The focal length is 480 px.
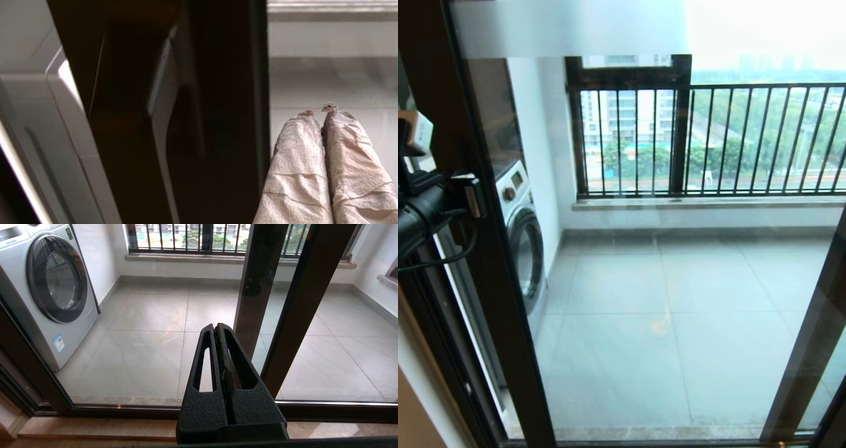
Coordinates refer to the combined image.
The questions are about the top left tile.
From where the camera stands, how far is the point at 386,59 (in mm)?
2127

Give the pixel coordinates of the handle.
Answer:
[144,168]

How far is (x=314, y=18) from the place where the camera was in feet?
7.016

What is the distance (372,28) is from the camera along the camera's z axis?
2.081 m

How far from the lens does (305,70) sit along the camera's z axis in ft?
6.988
